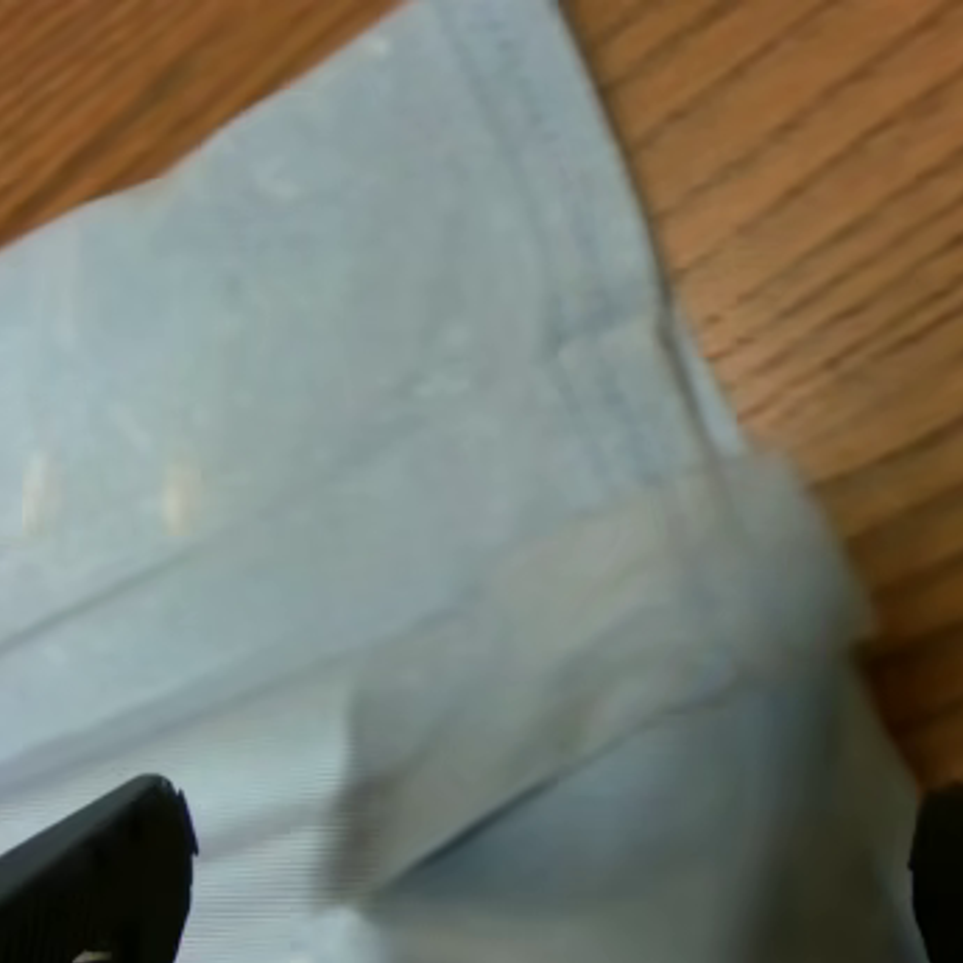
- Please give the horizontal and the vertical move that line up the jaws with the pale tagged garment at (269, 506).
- 1.9 inches to the left / 0.2 inches up.
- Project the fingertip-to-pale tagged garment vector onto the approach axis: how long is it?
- About 2.8 inches.
